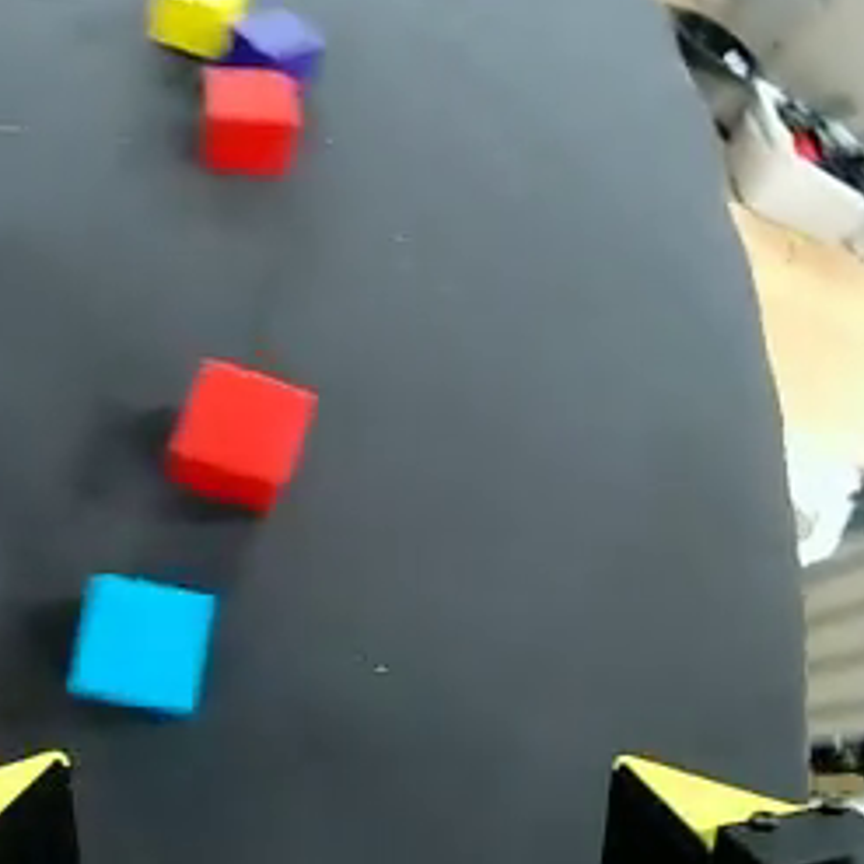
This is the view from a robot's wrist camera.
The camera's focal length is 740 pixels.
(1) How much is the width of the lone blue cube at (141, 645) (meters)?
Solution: 0.033 m.
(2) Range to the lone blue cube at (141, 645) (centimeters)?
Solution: 17.3 cm.
